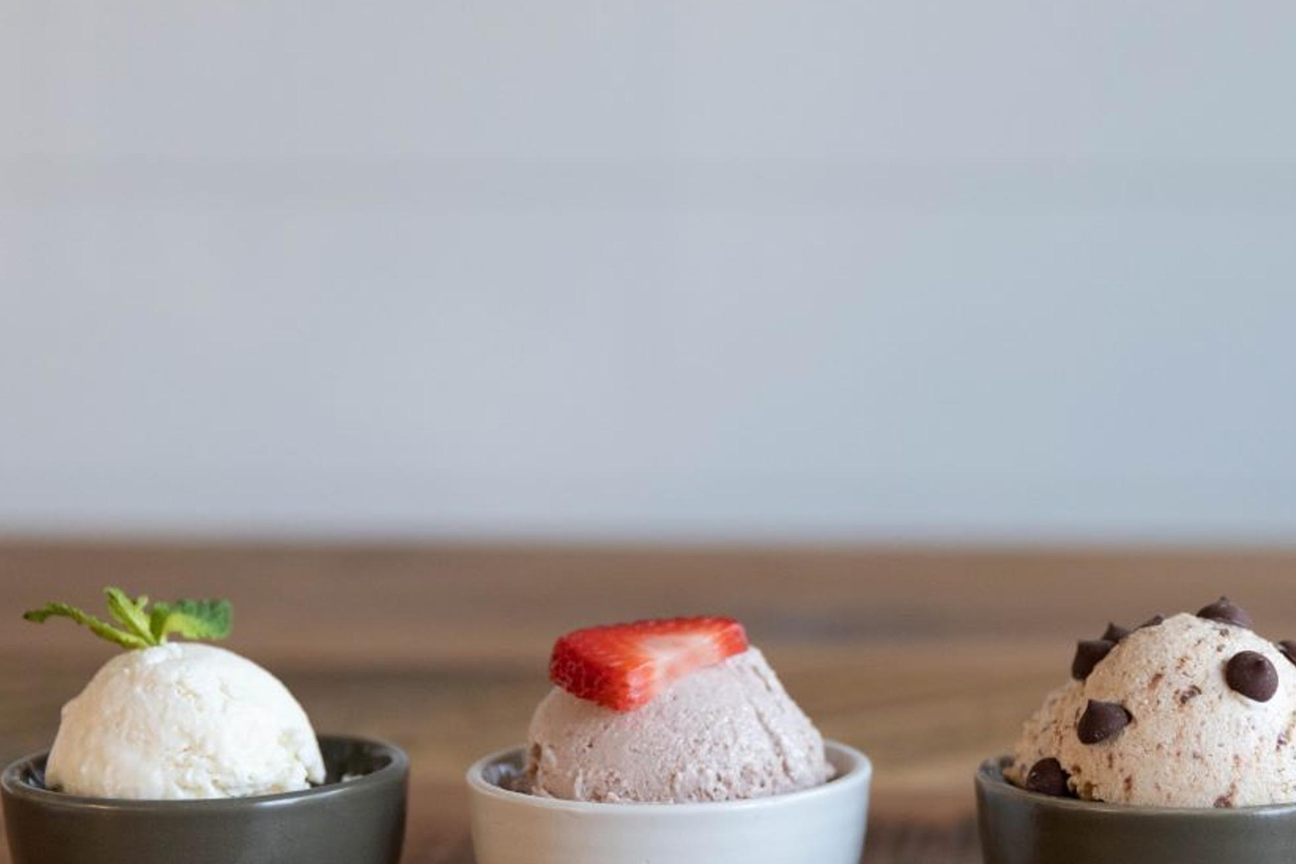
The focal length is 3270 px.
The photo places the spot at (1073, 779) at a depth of 65 centimetres.
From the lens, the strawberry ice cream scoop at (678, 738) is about 65 centimetres away.
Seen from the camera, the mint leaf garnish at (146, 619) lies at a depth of 67 centimetres.
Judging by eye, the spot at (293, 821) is 65 centimetres from the camera.
